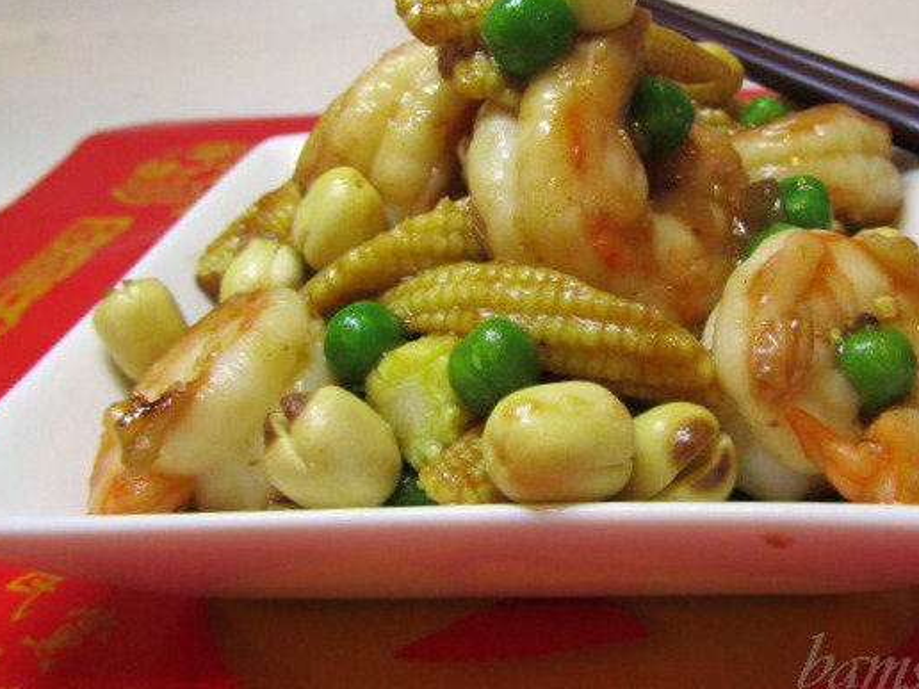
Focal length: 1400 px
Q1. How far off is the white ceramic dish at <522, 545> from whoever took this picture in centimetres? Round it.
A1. About 14 cm

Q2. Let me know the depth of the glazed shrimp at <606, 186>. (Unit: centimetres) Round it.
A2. About 16 cm

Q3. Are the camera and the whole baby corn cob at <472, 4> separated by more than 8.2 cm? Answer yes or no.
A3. Yes

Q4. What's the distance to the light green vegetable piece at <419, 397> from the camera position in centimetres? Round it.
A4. About 16 cm

